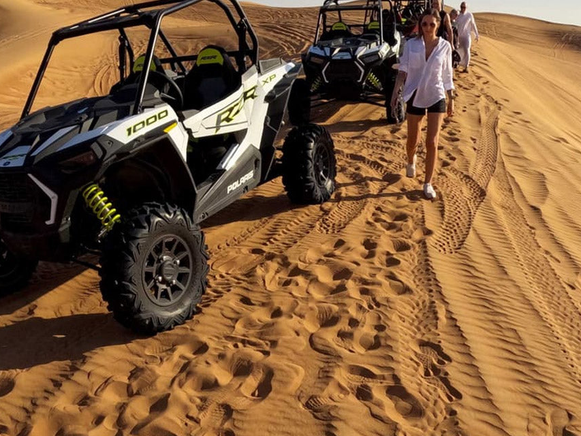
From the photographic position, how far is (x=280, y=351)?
3.17 m

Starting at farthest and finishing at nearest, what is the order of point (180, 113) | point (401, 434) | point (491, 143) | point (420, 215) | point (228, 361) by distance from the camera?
point (491, 143) → point (420, 215) → point (180, 113) → point (228, 361) → point (401, 434)

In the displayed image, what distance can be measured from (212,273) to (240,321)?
76 cm

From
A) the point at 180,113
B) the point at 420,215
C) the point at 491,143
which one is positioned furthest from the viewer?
the point at 491,143

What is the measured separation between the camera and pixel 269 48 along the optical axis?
1980 centimetres

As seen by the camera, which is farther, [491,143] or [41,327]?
[491,143]

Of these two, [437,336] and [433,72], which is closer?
[437,336]

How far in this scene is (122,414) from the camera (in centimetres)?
276

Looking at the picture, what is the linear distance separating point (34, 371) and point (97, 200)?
100 cm

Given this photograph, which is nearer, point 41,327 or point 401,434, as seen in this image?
point 401,434

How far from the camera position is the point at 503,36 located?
34.3 meters

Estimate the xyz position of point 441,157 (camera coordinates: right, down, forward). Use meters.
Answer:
(1.75, -0.71, 6.64)

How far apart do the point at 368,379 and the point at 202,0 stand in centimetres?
262

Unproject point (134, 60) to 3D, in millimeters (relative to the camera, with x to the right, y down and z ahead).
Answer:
(-1325, -1340, 4905)

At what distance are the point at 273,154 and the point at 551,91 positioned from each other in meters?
11.3

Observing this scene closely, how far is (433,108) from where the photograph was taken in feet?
16.8

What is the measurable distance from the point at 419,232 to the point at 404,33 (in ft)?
26.8

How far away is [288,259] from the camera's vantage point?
430 cm

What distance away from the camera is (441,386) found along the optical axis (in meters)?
2.86

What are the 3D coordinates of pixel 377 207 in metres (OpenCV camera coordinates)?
(0.79, -0.10, 5.25)

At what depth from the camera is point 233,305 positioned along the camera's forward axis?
145 inches

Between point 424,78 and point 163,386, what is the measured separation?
3.51 metres

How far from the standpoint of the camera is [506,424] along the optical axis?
2629 mm
